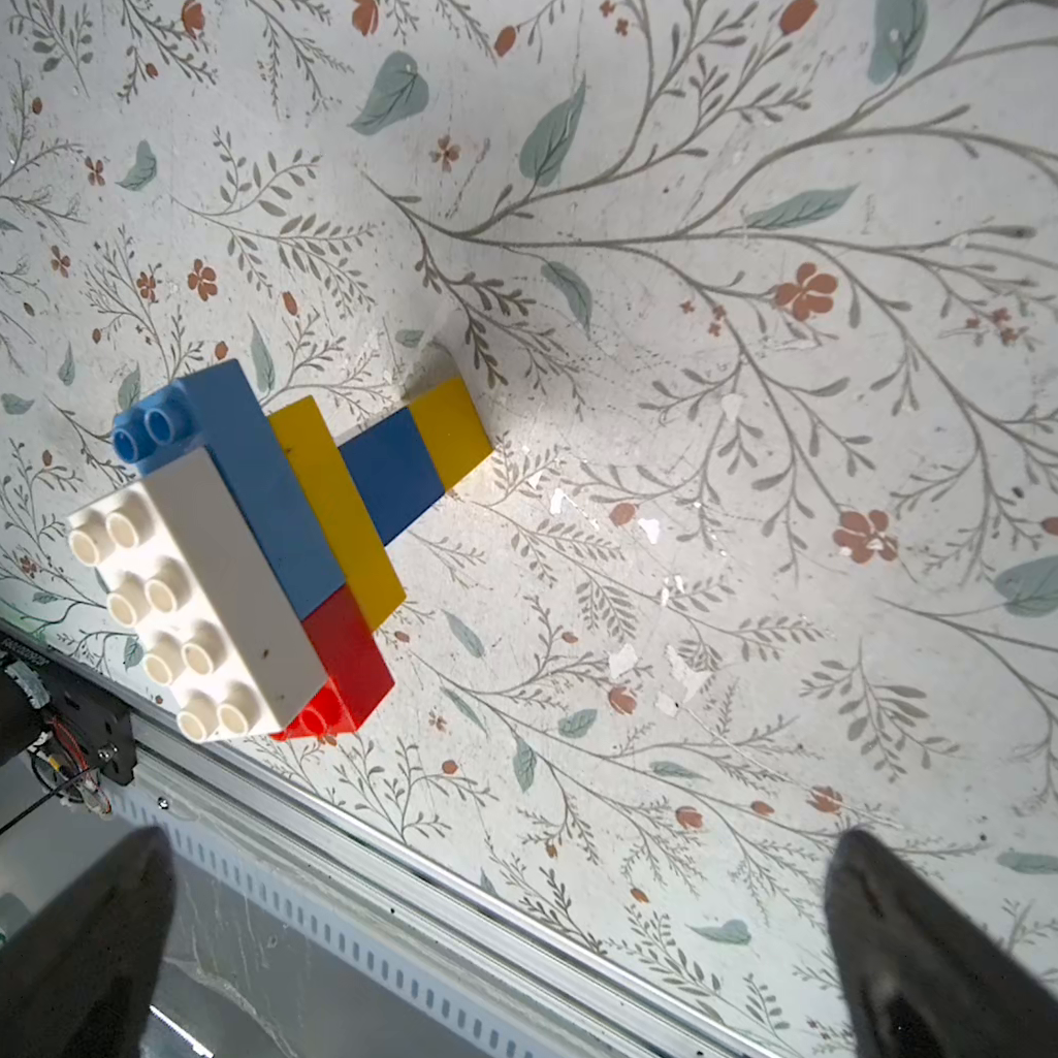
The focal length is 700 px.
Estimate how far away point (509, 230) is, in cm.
23.9
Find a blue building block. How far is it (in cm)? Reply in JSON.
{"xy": [387, 460], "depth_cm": 22.1}
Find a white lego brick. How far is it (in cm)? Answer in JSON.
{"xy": [167, 542], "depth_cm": 15.5}
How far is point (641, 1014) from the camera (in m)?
0.352
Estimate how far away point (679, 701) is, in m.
0.277
